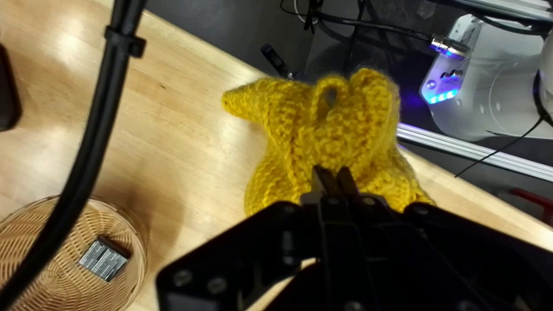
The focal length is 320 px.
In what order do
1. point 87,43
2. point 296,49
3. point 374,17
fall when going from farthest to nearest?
1. point 296,49
2. point 374,17
3. point 87,43

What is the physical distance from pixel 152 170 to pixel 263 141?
15.1 cm

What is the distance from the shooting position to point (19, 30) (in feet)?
1.313

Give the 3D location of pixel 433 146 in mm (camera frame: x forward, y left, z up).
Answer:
(566, -280, 16)

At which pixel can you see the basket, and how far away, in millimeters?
(141, 246), 344 millimeters

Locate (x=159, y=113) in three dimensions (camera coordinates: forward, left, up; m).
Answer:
(0.410, 0.152, 0.055)

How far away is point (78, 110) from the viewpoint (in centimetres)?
41.0

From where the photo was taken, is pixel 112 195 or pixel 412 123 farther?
pixel 412 123

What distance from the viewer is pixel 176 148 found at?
16.34 inches

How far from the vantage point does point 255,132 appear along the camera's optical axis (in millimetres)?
412

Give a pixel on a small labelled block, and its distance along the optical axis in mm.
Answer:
[103,258], 383 mm

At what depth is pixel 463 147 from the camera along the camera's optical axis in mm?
563

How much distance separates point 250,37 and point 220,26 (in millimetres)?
122

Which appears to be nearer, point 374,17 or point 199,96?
point 199,96

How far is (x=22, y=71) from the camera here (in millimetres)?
405

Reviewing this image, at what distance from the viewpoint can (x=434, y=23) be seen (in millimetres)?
560

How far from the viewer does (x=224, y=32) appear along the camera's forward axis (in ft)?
3.982

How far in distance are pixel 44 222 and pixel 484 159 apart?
67.1 centimetres

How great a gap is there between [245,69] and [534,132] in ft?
1.218
